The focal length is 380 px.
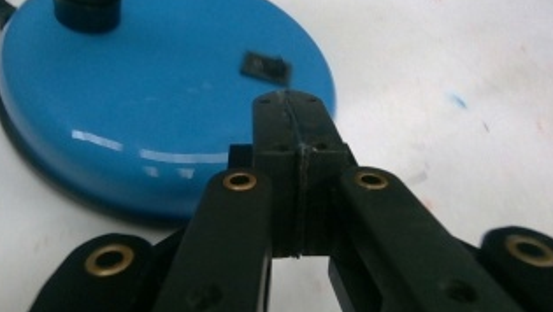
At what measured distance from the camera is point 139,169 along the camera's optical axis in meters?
0.12

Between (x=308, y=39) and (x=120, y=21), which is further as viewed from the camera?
(x=308, y=39)

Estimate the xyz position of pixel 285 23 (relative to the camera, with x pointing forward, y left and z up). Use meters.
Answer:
(0.193, -0.004, 0.067)

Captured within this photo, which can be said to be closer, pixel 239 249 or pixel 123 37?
pixel 239 249

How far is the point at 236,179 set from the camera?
80 millimetres

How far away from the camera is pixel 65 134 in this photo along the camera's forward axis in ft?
0.40

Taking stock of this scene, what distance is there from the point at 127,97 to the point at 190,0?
7.1cm

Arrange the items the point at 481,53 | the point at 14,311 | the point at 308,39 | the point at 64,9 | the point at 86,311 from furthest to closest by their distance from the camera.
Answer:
the point at 481,53 > the point at 308,39 > the point at 64,9 > the point at 14,311 > the point at 86,311

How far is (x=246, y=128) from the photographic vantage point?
14.3 cm

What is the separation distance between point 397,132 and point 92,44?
15.2 cm

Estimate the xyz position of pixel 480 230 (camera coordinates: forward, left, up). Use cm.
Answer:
(18.0, -9.5, -3.5)

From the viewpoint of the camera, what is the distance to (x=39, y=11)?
0.475 ft

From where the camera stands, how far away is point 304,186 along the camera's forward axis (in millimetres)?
86

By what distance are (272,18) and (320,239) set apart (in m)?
0.14

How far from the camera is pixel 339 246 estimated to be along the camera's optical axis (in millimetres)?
85

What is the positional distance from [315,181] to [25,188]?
10.4 centimetres

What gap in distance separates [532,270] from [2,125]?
164 millimetres

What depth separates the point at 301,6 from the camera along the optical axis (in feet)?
0.84

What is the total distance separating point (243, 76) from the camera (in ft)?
0.52

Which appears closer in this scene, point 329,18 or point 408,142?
point 408,142

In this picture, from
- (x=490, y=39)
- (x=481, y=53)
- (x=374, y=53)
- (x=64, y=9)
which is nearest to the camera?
(x=64, y=9)

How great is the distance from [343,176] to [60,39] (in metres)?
0.12

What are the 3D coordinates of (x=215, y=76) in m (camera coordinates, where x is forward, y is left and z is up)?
(0.154, 0.025, 0.032)
